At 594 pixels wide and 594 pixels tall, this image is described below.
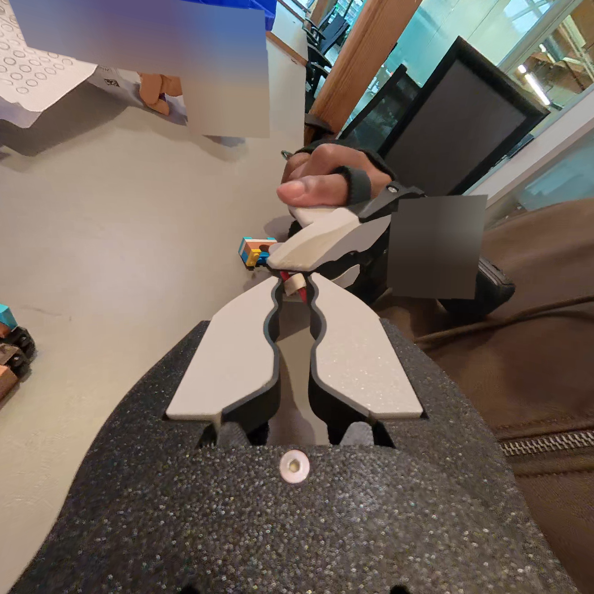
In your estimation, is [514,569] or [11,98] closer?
[514,569]

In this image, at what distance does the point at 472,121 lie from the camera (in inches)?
22.37

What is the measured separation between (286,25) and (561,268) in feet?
7.423

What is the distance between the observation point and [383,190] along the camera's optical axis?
6.17 inches

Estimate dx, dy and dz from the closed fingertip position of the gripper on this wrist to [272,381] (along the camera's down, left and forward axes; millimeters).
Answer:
(34, 6, -73)

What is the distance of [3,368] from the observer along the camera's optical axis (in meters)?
0.097

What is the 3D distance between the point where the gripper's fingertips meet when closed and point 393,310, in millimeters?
138

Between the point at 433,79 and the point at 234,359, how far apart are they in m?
0.763

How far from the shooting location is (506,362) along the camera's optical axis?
0.541 feet

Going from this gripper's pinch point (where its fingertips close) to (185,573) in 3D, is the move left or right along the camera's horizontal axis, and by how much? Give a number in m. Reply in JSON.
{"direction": "left", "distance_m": 0.016}

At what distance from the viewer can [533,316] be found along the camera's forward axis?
17.0 cm

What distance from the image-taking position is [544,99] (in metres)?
3.314

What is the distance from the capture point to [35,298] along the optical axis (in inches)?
5.06

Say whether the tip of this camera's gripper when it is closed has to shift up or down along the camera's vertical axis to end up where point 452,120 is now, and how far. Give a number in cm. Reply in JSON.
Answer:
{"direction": "up", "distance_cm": 40.2}

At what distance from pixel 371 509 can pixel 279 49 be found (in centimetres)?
163.6

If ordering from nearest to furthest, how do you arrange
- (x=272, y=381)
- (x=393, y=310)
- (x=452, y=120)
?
(x=272, y=381) → (x=393, y=310) → (x=452, y=120)

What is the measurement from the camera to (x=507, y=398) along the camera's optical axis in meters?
0.153

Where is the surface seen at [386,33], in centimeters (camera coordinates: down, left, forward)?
(-118.0, -39.9, 111.5)

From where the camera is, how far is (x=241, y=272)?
0.210 metres

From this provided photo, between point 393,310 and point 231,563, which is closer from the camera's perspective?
point 231,563

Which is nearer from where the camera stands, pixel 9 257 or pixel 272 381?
pixel 272 381

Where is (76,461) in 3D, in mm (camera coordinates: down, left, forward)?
(70, 94, 106)

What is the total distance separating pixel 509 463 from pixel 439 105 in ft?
2.365

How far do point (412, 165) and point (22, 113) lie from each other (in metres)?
0.733

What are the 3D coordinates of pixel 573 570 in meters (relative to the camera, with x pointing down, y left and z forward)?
(0.119, -0.120, 0.108)

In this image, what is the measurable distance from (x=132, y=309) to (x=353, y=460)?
0.151 m

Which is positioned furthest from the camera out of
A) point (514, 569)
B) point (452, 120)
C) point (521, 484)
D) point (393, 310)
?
point (452, 120)
